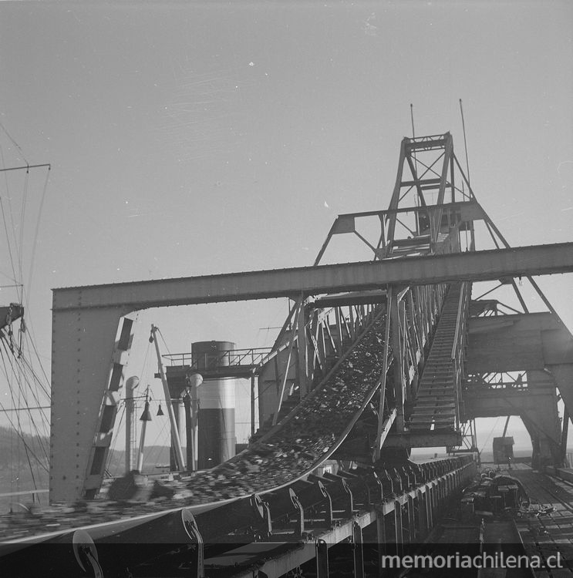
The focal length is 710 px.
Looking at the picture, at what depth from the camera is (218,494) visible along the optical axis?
28.3 ft

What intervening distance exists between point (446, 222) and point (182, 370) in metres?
16.0

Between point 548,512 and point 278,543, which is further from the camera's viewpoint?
point 548,512

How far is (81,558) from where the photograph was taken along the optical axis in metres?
4.65

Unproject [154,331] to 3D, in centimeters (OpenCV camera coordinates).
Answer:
(-285, 93, 1534)

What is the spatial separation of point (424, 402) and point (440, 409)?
86cm

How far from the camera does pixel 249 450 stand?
1300 cm

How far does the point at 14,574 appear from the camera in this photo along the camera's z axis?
14.5ft

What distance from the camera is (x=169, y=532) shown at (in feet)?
18.8

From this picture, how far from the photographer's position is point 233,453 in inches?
1316

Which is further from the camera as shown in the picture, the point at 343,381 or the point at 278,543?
the point at 343,381

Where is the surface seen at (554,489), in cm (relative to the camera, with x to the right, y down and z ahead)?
(1003, 753, 2656)

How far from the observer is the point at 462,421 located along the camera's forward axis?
28578 millimetres

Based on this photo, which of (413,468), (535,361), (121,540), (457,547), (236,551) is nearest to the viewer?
(121,540)

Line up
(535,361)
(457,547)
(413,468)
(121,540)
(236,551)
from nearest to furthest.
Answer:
(121,540) → (236,551) → (457,547) → (413,468) → (535,361)

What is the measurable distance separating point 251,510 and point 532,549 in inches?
326

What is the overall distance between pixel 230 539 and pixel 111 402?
702 cm

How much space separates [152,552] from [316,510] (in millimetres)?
5314

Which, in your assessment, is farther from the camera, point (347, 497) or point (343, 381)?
point (343, 381)

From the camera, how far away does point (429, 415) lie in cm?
1628

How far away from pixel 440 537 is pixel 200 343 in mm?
22154

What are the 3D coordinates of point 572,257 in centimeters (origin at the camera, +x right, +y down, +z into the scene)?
(558, -61, 1381)

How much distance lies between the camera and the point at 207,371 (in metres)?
34.7
